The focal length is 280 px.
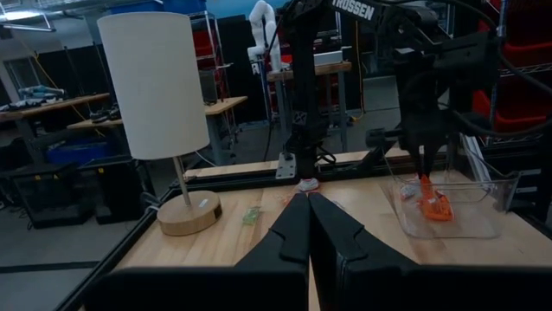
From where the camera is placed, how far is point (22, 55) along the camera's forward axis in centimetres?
393.0

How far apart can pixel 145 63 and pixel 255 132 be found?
12.041ft

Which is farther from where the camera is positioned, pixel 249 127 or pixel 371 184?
pixel 249 127

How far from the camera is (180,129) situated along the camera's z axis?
1.687 ft

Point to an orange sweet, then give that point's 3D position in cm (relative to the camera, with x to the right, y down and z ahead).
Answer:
(435, 205), at (28.1, 8.8, 48.7)

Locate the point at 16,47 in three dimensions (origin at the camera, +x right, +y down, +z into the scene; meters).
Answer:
(-3.642, -1.515, 3.931)

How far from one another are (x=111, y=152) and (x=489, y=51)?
127.57 inches

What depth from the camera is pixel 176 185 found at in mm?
755

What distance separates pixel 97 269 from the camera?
480 mm

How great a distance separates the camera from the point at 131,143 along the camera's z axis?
520 mm

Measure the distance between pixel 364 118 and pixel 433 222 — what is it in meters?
3.52

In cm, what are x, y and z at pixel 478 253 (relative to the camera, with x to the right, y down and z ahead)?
(30.2, 14.6, 41.1)

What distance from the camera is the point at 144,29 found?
1.495ft

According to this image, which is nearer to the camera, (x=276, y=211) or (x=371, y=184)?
(x=276, y=211)

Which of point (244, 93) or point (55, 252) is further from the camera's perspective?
point (244, 93)

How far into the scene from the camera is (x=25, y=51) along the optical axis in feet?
12.95

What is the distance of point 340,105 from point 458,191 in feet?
8.20

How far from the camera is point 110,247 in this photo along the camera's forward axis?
2039 mm
